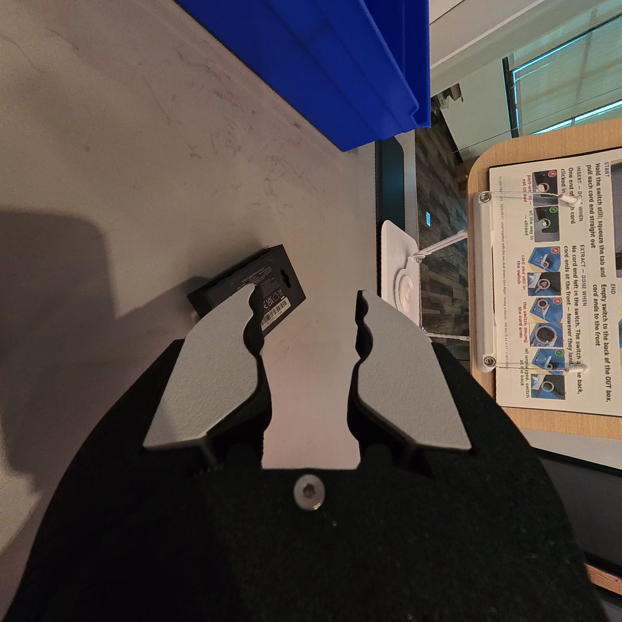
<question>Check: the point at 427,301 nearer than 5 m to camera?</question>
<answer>yes</answer>
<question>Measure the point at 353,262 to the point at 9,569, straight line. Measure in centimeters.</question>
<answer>34.8</answer>
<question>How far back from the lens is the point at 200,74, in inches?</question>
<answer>7.5</answer>
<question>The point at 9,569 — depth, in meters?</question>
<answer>0.116</answer>
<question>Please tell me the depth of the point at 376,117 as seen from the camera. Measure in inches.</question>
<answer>10.5</answer>
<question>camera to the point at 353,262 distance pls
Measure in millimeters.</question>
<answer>346</answer>
